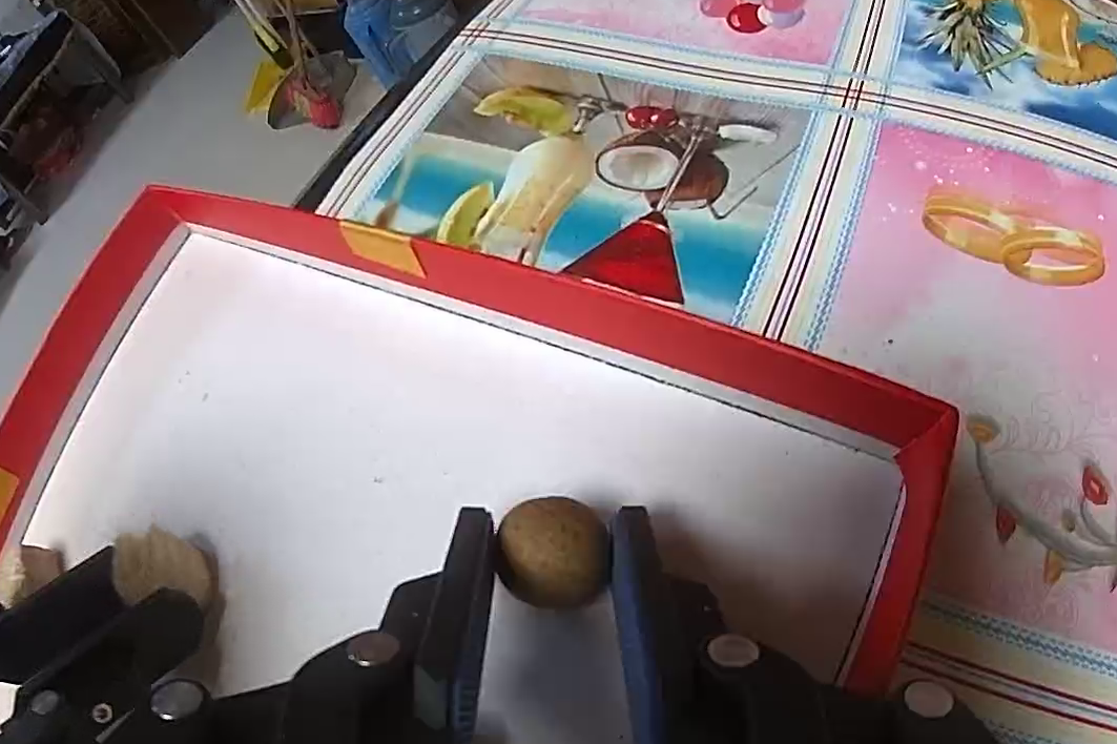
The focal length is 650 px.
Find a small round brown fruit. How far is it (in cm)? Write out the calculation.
Pixel: (553, 551)
Edges: (553, 496), (553, 610)
Size in pixels = 610 - 496 = 114 px
True size ~ 2.1 cm
Depth = focal length * true size / size in pixels = 650 * 2.1 / 114 = 12.0 cm
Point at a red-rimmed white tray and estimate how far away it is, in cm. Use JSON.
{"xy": [661, 349], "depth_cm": 13.1}
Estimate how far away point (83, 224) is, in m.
2.19
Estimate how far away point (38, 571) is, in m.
0.16
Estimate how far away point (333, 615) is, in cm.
13.6
